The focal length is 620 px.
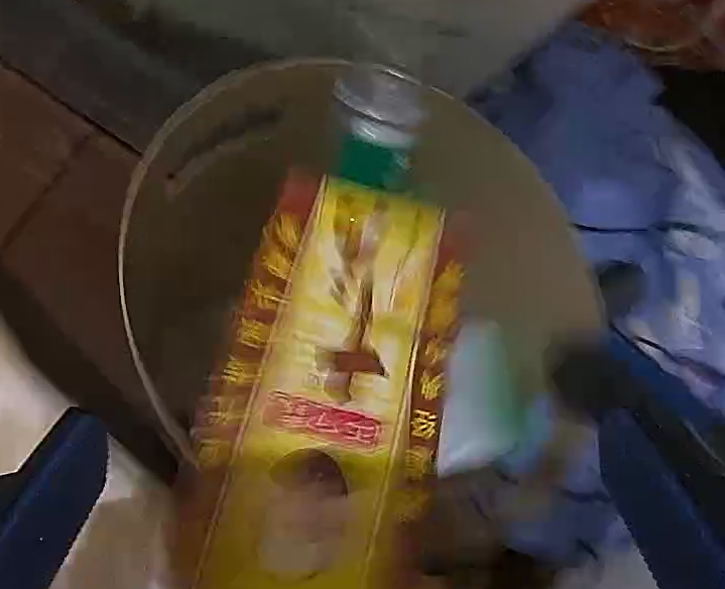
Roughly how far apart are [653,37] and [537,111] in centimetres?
46.1

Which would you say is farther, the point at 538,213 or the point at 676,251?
the point at 676,251

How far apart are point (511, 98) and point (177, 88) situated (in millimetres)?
350

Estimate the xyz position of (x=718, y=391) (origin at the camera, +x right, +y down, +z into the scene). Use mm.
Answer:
(378, 109, 577)

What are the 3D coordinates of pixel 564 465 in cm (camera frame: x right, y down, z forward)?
(8.1, 7.0, 23.6)

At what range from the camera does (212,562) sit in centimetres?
14.1

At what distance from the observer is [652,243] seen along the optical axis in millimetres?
602

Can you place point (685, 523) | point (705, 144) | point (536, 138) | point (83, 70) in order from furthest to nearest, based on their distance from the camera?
point (705, 144) → point (536, 138) → point (83, 70) → point (685, 523)

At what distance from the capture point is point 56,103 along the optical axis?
42.2 centimetres

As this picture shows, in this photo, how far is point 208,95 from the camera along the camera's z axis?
224 mm

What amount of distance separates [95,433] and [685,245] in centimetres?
63.9

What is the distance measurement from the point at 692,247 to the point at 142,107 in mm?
554

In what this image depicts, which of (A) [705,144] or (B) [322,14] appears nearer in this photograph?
(B) [322,14]

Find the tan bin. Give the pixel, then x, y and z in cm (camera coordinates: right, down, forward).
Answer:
(160,215), at (-7.8, -3.0, 23.1)

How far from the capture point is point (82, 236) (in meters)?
0.406

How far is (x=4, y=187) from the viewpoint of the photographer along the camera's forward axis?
0.387 m

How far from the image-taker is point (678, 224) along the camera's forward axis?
0.617m

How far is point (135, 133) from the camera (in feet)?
1.391
